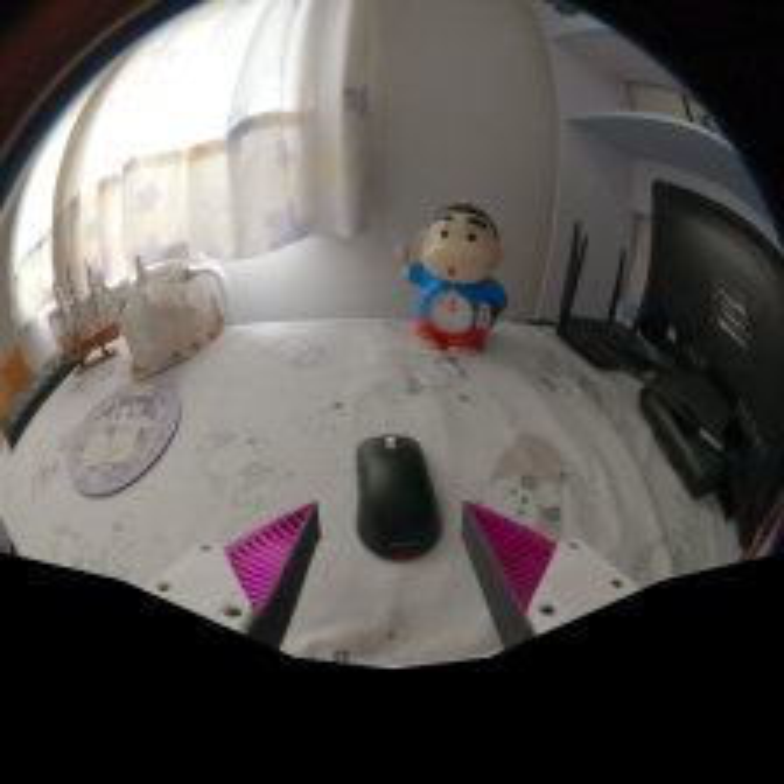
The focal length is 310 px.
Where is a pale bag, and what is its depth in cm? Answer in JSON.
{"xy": [169, 320], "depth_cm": 37.9}
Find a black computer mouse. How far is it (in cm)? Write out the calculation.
Location: (397, 495)
Edge pixels: (358, 498), (435, 498)
Apparent size = 435 − 358 = 77 px
Physical size ≈ 6.3 cm
Depth = focal length × physical size ÷ apparent size = 310 × 6.3 ÷ 77 = 25.4 cm
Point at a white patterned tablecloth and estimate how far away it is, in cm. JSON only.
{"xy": [281, 414], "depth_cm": 33.7}
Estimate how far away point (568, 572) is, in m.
0.08
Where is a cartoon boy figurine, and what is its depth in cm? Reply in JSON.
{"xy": [456, 281], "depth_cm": 38.9}
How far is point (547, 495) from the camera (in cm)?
26.0
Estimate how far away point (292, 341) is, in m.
0.47
